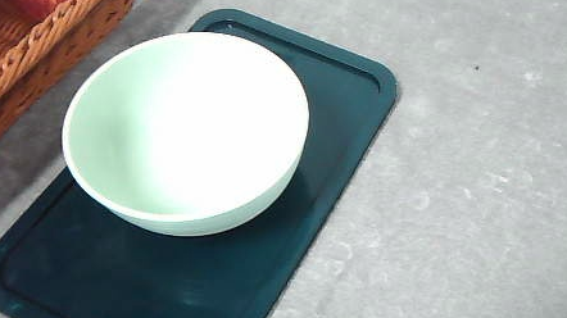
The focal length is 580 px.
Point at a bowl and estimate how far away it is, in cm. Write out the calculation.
Pixel: (185, 132)
Edge pixels: (86, 79), (289, 181)
Size in pixels = √((289 - 86)² + (181 - 79)²) = 227 px
Actual size ≈ 13.4 cm
Depth = focal length × actual size / size in pixels = 580 × 13.4 / 227 = 34.2 cm
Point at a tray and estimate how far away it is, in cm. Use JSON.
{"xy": [162, 310], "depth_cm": 33.1}
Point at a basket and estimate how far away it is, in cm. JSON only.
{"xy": [10, 58], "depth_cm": 34.5}
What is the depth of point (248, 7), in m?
0.457
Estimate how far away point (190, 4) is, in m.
0.456
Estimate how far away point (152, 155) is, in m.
0.368
